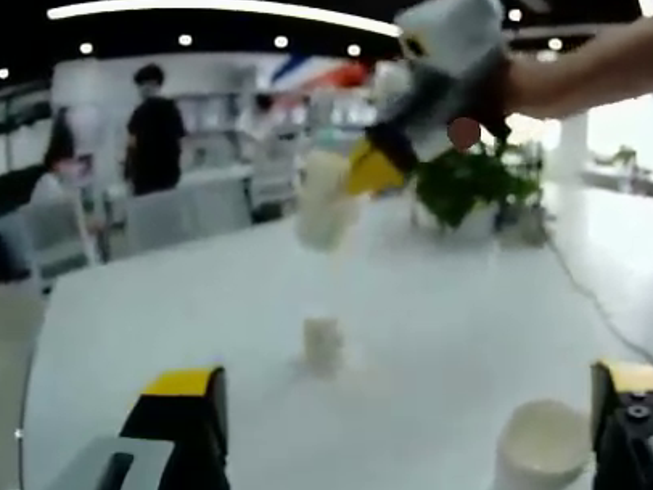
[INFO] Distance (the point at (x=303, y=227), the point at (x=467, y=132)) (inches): 6.9
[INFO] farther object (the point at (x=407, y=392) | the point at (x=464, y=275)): point at (x=464, y=275)
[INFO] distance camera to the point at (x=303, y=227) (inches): 13.1
